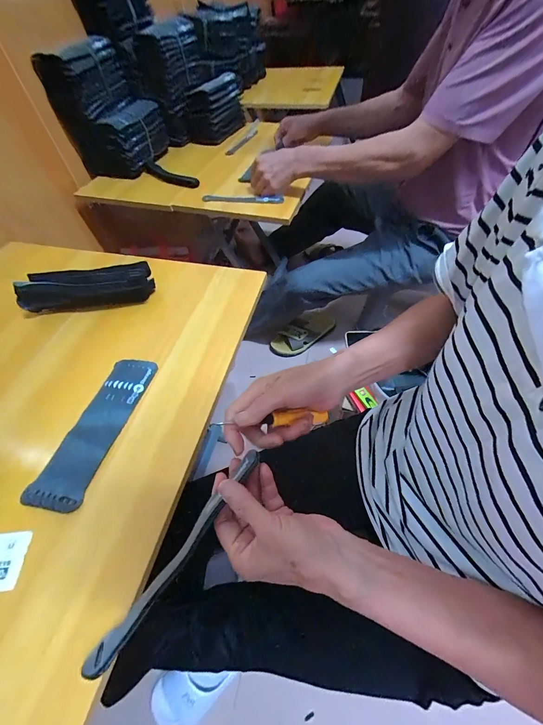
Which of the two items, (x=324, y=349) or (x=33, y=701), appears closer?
(x=33, y=701)

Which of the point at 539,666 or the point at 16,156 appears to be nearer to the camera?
the point at 539,666

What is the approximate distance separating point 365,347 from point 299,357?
2.399 feet

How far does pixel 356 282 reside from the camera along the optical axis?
0.762 meters

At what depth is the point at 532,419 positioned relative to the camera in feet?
0.589

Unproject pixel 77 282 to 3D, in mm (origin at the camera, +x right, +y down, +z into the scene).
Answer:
(-311, -128, 458)

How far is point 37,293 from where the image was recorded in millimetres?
455

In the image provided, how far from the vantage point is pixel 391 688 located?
13.34 inches

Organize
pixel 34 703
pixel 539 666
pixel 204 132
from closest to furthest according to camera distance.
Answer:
pixel 539 666 < pixel 34 703 < pixel 204 132

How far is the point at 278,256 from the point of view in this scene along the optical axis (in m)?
1.355

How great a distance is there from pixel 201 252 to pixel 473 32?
923 millimetres

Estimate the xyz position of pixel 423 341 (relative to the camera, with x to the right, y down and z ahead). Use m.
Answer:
(0.172, -0.024, 0.323)

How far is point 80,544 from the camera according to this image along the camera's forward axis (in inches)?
11.60

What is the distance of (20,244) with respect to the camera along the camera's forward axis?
0.586 m

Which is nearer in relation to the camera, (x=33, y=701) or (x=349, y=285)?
(x=33, y=701)

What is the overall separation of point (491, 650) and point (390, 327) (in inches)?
10.87

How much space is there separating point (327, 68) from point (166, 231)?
150.5cm

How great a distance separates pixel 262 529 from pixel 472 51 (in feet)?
2.416

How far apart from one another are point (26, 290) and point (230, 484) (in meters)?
0.460

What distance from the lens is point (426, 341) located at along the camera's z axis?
326 mm

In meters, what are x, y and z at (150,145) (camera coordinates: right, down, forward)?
(-0.336, -0.601, 0.794)

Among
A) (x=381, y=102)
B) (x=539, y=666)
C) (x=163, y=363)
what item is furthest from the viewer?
(x=381, y=102)

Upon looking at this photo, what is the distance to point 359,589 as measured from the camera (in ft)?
0.666
